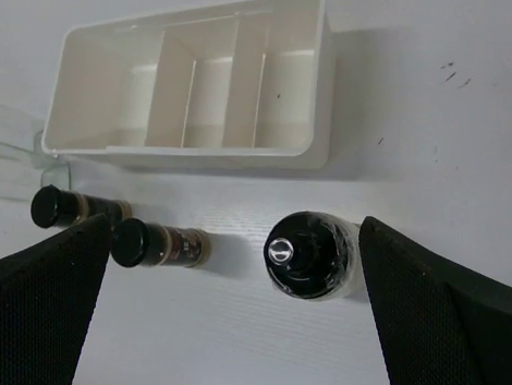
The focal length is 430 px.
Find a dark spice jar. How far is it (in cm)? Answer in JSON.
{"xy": [56, 207], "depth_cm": 39.6}
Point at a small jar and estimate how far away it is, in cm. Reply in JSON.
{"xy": [312, 248], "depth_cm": 27.1}
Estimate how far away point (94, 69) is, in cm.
49.1
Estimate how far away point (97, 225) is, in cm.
13.7
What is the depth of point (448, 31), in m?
0.380
